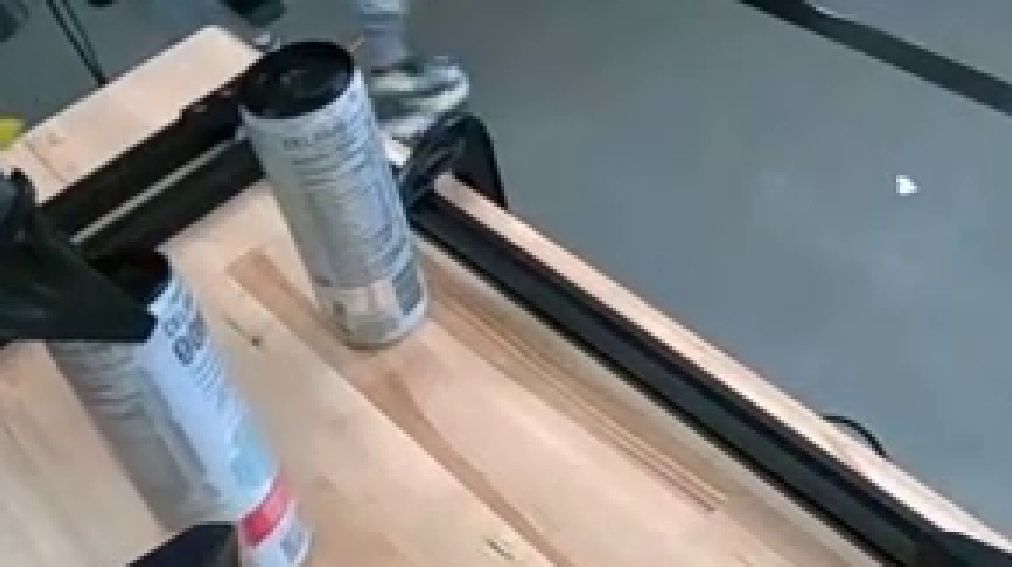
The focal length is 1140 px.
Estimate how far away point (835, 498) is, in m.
0.493
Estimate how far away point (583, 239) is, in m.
1.852
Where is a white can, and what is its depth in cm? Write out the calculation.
Pixel: (162, 397)
Edge pixels: (130, 468), (243, 399)
Apparent span = sqrt((243 - 130)**2 + (468 - 399)**2) = 132 px
Physical span ~ 5.2 cm
Distance from the camera = focal length * physical span / apparent span = 1140 * 5.2 / 132 = 44.9 cm
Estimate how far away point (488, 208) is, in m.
0.651
